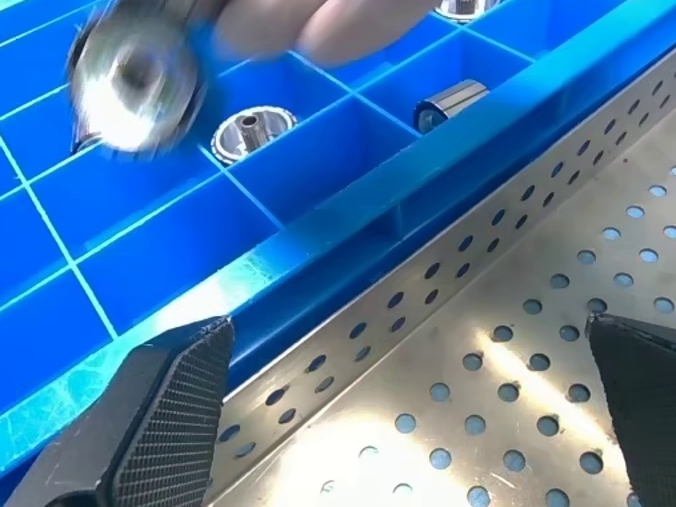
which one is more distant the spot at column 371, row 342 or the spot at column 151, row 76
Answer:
spot at column 371, row 342
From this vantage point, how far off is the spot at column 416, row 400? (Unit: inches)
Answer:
7.0
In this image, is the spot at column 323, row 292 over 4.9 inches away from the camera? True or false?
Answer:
true
